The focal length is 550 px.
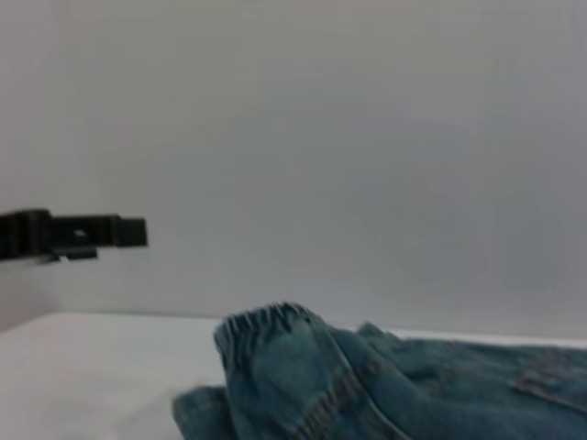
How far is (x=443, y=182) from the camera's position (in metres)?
0.425

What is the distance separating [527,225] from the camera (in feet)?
1.303

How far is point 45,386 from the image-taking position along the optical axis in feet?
1.651

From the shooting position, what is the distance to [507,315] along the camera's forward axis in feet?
1.396

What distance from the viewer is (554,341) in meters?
0.404

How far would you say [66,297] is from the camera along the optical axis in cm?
74.7

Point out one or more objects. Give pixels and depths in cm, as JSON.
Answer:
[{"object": "waist", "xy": [260, 325], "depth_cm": 31.7}, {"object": "plain pale wall", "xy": [367, 137], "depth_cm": 44.9}]

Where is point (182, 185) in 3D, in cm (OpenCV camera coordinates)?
(-12.1, -3.7, 57.6)

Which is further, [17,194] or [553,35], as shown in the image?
[17,194]

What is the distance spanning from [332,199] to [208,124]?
14.7cm

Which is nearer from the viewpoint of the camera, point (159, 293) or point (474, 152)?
point (474, 152)

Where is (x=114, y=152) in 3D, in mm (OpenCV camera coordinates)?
(-205, -75, 615)

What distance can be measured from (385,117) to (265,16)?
137 millimetres

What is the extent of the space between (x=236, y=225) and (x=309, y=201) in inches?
3.70

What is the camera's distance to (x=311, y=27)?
1.478ft

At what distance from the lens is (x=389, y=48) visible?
419 millimetres

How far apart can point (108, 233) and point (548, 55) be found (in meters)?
0.291
